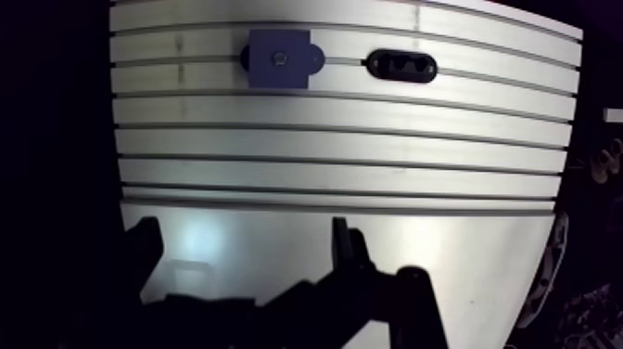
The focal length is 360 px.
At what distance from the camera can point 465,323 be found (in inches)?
25.42

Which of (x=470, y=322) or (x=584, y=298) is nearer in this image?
(x=470, y=322)

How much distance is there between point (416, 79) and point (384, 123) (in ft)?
0.274

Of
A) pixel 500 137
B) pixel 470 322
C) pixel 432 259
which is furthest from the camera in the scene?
pixel 470 322

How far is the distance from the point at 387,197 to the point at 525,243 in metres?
0.303

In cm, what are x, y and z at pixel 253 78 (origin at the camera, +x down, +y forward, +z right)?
(-13.1, 42.5, -6.7)

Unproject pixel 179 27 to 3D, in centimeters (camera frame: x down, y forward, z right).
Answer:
(-23.3, 46.9, -19.1)

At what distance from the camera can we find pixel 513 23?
1.506ft

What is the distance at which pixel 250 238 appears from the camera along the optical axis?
1.876 feet

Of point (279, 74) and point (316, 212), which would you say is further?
point (316, 212)

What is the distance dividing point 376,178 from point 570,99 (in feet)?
1.287

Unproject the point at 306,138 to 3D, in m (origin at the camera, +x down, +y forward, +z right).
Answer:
(-0.067, 0.526, -0.002)

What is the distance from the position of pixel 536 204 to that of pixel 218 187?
57.1 centimetres

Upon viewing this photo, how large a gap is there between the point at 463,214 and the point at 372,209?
0.161m

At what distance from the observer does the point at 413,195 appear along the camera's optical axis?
0.560 m

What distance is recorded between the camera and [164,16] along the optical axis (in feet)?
1.494

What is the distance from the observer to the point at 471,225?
22.32 inches

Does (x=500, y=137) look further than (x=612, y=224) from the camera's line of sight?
No

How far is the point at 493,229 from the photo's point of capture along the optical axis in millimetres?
570

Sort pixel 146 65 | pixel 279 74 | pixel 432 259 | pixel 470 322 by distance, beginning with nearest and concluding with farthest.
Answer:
pixel 279 74 < pixel 146 65 < pixel 432 259 < pixel 470 322

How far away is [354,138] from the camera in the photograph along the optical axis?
1.721 ft

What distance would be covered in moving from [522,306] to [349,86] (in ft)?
1.968

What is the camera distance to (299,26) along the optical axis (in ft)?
1.544
